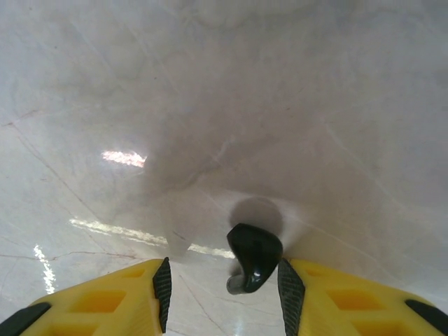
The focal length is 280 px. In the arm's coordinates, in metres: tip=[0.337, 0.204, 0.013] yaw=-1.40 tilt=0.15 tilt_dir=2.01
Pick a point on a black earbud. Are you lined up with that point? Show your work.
Black earbud: pixel (251, 255)
Where the gripper would land: (226, 265)
Offset right in the image ≈ 0.009 m
Offset up in the image ≈ 0.014 m
Image right, in the arm's axes = (cos(yaw), sin(yaw)) = (cos(-1.40), sin(-1.40)) = (0.170, -0.985)
Image up, in the arm's axes = (-sin(yaw), cos(yaw)) = (0.985, 0.170)
Move = offset right · image right + offset up · image up = 0.009 · (0.170, -0.985) + 0.014 · (0.985, 0.170) = (0.015, -0.006) m
Goal = tip + move = (0.337, 0.204) + (0.015, -0.006) = (0.352, 0.198) m
Distance to move = √(0.015² + (-0.006)²) = 0.016 m
Lined up (within 0.02 m)? 0.016 < 0.02, so yes
